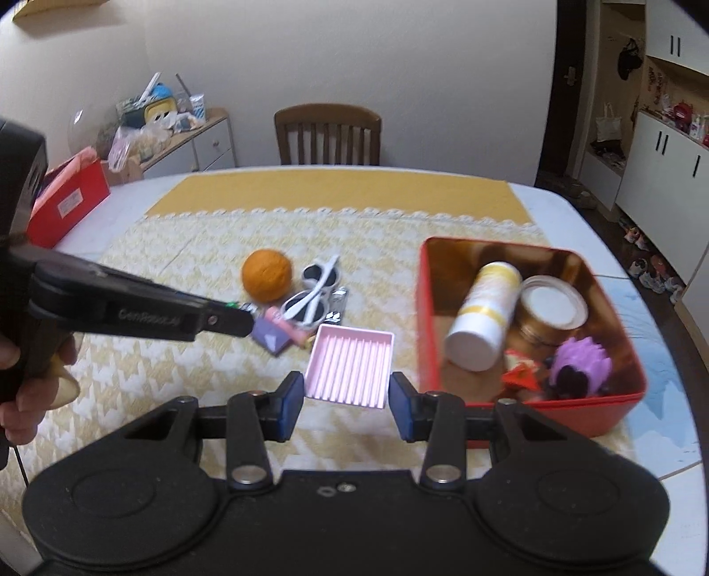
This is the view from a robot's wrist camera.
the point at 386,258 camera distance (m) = 0.38
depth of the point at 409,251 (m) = 0.39
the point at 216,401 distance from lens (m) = 0.25
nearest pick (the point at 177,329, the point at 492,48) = point at 177,329
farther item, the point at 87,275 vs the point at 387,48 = point at 387,48
